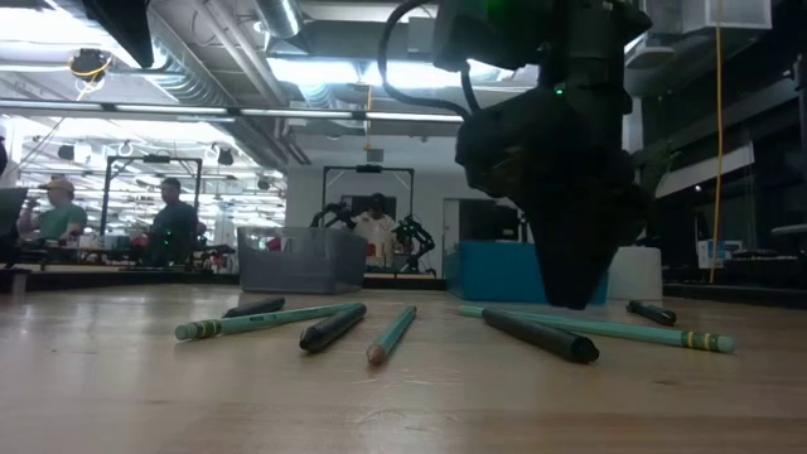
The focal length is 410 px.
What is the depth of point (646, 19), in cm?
28.9
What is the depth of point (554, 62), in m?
0.273
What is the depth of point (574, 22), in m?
0.269
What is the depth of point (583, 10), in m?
0.269
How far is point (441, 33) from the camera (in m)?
0.272
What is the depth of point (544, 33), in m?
0.260
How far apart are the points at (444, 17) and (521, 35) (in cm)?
5.2
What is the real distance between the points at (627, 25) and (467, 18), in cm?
12.8
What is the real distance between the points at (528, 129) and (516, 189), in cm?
5.7
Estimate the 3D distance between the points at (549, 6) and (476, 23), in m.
0.048
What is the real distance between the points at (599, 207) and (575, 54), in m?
0.103
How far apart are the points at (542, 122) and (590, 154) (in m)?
0.059
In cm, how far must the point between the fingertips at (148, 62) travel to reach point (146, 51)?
1.6
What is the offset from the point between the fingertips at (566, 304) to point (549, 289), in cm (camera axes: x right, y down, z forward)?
-1.4, -1.1, -0.8
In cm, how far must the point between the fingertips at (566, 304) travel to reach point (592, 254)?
3.9
